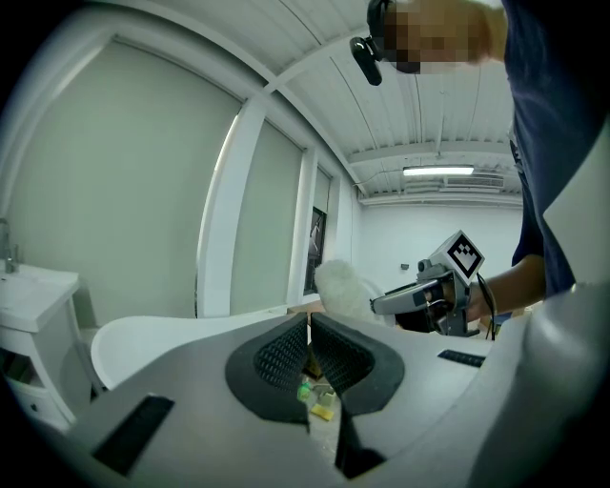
1. am i right that the spot at pixel [275, 259] is further from camera than the spot at pixel [359, 191]
Answer in JSON.
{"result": false}
2. the spot at pixel [234, 129] or the spot at pixel [376, 265] nearer to camera
Answer in JSON.
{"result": "spot at pixel [234, 129]"}
3. Find the depth of the spot at pixel [353, 215]. Answer in m. Answer in JSON.
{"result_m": 2.7}
4. Check the photo: how much farther is the spot at pixel [282, 291] than the spot at pixel [256, 305]? Answer in m. Answer in JSON.
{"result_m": 0.3}
5. distance the spot at pixel [282, 291] and the spot at pixel [275, 259]
Answer in m. Answer in JSON.
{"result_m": 0.4}
6. Report the point-to-point distance between the spot at pixel [359, 191] and the spot at pixel [376, 265]. Answer in m. Answer in JSON.
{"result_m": 1.7}
